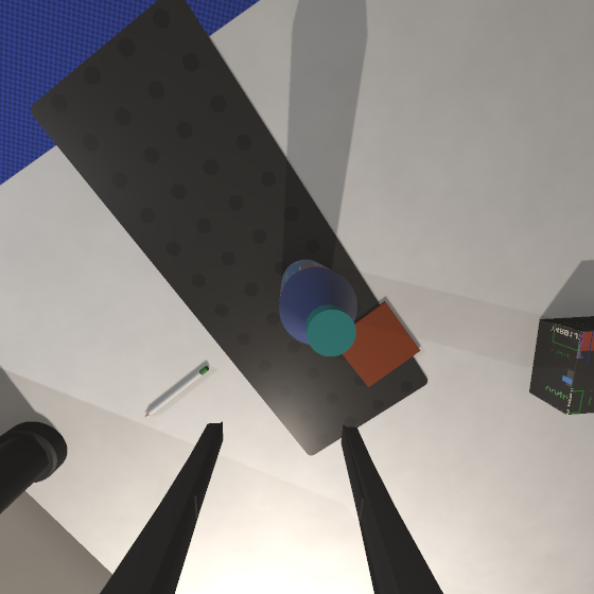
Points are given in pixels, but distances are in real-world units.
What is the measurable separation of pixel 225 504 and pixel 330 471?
0.183 metres

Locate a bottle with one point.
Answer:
(325, 320)

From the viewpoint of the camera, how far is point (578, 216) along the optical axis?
0.366 metres

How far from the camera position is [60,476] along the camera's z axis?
411mm

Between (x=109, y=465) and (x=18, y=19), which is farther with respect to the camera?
(x=18, y=19)

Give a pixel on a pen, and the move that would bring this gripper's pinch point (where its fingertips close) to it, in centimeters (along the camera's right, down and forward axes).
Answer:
(177, 390), offset (-16.9, 8.4, 28.0)

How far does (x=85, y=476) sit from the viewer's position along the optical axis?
0.413 meters

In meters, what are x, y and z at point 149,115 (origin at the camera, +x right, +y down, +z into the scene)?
(-0.180, -0.221, 0.318)

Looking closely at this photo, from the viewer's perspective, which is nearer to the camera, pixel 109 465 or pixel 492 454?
pixel 109 465

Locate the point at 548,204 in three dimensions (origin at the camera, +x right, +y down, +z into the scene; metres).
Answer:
(0.348, -0.128, 0.361)

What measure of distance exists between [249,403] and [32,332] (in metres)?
0.320

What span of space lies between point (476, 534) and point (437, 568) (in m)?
0.098

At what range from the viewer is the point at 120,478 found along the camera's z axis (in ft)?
1.367

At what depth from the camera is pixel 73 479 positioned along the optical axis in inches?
16.27

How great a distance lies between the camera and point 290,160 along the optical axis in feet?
1.102

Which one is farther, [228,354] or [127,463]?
[127,463]

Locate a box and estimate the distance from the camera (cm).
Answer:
(564, 364), 36.0 cm

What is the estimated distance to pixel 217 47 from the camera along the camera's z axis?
0.308m

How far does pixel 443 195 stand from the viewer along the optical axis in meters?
0.353

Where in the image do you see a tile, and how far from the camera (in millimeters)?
(379,345), 385 millimeters

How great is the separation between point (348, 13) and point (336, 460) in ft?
2.013
